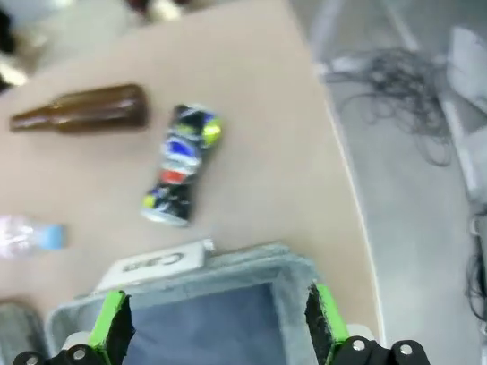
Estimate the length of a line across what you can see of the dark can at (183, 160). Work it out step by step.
Physical span ≈ 13.1 cm
Edge pixels: (162, 222), (203, 107)
Span in pixels = √((203 - 162)² + (222 - 107)²) = 122 px
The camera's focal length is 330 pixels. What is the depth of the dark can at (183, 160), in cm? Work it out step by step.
Depth = focal length × physical span / span in pixels = 330 × 13.1 / 122 = 35.4 cm
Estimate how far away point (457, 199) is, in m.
1.13
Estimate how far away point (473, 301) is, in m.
1.08
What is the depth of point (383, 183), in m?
1.18
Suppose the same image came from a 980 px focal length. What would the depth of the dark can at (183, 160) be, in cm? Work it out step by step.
Depth = focal length × physical span / span in pixels = 980 × 13.1 / 122 = 105.2 cm
